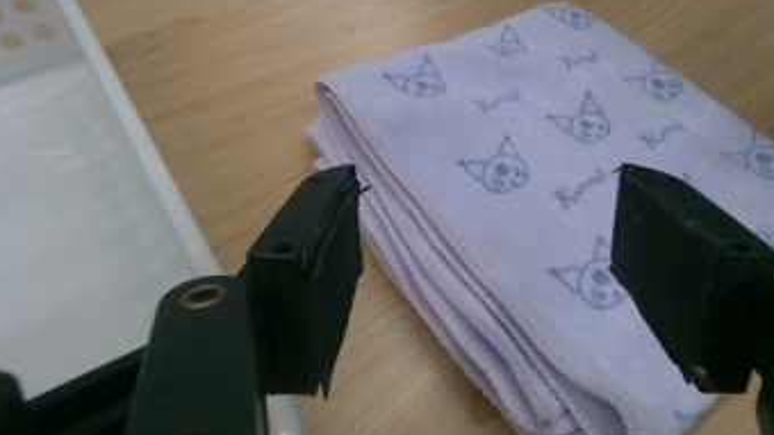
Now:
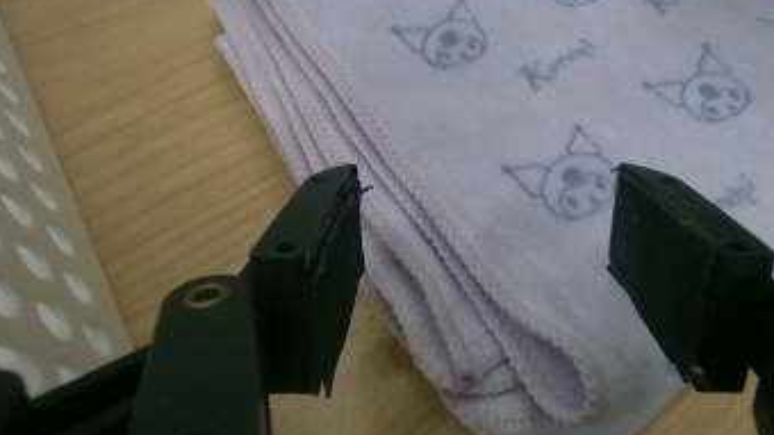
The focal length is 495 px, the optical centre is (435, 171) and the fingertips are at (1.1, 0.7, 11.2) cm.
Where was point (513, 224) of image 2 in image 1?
[561, 312]
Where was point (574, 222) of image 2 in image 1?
[604, 310]
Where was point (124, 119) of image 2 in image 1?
[243, 225]
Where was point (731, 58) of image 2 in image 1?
[704, 184]
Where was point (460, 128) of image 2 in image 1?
[517, 240]
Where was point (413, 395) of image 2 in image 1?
out of view
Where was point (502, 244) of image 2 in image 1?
[555, 327]
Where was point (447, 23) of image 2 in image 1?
[498, 157]
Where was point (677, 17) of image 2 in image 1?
[663, 151]
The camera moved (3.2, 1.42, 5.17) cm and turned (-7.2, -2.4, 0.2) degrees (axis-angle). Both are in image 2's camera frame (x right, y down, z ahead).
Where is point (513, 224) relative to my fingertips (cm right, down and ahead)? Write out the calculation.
Same point in image 1: (561, 312)
Lens distortion: small
Without the rotation = (561, 312) rotated by (7.2, 2.4, -0.2) degrees = (580, 247)
Shift in x = 580 - 513 = 67 px
Pixels from centre = 580 - 435 = 145 px
Depth = (focal length × move right - pixels from centre × move ahead) / shift = (495 × 3.2 - 145 × 5.17) / 67 = (1584 - 749.65) / 67 = 834.35 / 67 = 12.5 cm
Right of the camera = (x - centre x) × depth / focal length = (513 - 435) × 12.5 / 495 = 2.0 cm
Down from the camera = (y - centre y) × depth / focal length = (224 - 171) × 12.5 / 495 = 1.3 cm
From the fingertips = (right, down, depth) - fingertips = (2.0, 1.3, 12.5) - (1.1, 0.7, 11.2) = (0.9, 0.6, 1.3) cm
Would the fingertips close on that exact spot? maybe
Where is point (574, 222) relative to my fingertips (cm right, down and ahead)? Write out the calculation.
Same point in image 1: (604, 310)
Lens distortion: small
Without the rotation = (604, 310) rotated by (7.2, 2.4, -0.2) degrees = (623, 246)
Shift in x = 623 - 574 = 49 px
Pixels from centre = 623 - 435 = 188 px
Depth = (focal length × move right - pixels from centre × move ahead) / shift = (495 × 3.2 - 188 × 5.17) / 49 = (1584 - 971.96) / 49 = 612.04 / 49 = 12.5 cm
Right of the camera = (x - centre x) × depth / focal length = (574 - 435) × 12.5 / 495 = 3.5 cm
Down from the camera = (y - centre y) × depth / focal length = (222 - 171) × 12.5 / 495 = 1.3 cm
From the fingertips = (right, down, depth) - fingertips = (3.5, 1.3, 12.5) - (1.1, 0.7, 11.2) = (2.4, 0.6, 1.3) cm
Would the fingertips close on that exact spot? maybe
